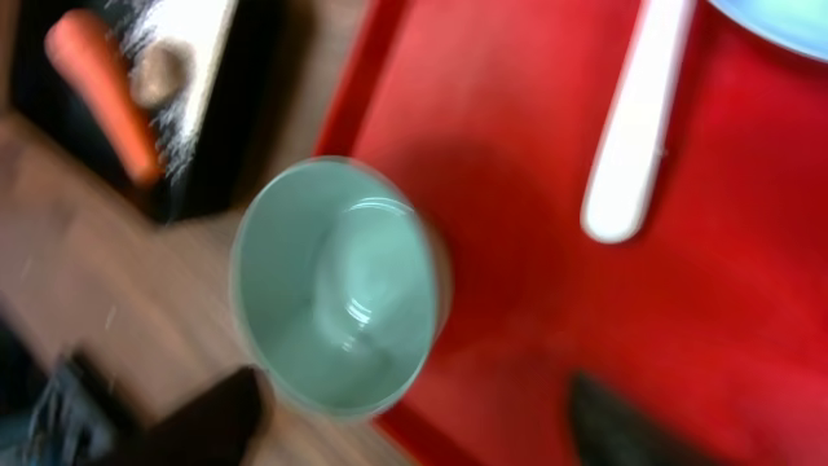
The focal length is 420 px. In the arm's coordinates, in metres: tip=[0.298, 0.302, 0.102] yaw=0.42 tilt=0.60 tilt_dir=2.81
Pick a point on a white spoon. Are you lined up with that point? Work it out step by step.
White spoon: at (634, 130)
Going straight down, the gripper lands at: (518, 300)
Error right in the picture ≈ 0.046 m
Error up in the picture ≈ 0.071 m
Picture right, in the arm's axes = (cos(yaw), sin(yaw)) = (cos(0.42), sin(0.42)) = (0.913, 0.408)
Picture up, in the arm's axes = (-sin(yaw), cos(yaw)) = (-0.408, 0.913)
Move = error right × picture right + error up × picture up = 0.046 × (0.913, 0.408) + 0.071 × (-0.408, 0.913) = (0.013, 0.084) m
Target = tip + move = (0.298, 0.302) + (0.013, 0.084) = (0.311, 0.386) m
Length of the move = √(0.013² + 0.084²) = 0.085 m
Lined up (within 0.02 m)? 0.085 ≥ 0.02, so no
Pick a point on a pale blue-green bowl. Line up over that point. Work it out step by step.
Pale blue-green bowl: at (339, 285)
Going straight down, the gripper lands at: (518, 300)
Error right in the picture ≈ -0.094 m
Error up in the picture ≈ 0.000 m
Picture right, in the arm's axes = (cos(yaw), sin(yaw)) = (cos(0.42), sin(0.42)) = (0.913, 0.408)
Picture up, in the arm's axes = (-sin(yaw), cos(yaw)) = (-0.408, 0.913)
Move = error right × picture right + error up × picture up = -0.094 × (0.913, 0.408) + 0.000 × (-0.408, 0.913) = (-0.086, -0.038) m
Target = tip + move = (0.298, 0.302) + (-0.086, -0.038) = (0.212, 0.264) m
Length of the move = √((-0.086)² + (-0.038)²) = 0.094 m
Lined up before moving (within 0.02 m)? 0.094 ≥ 0.02, so no
